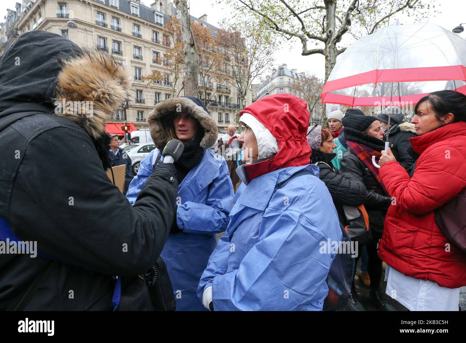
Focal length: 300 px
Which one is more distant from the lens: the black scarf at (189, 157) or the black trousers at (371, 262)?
black trousers
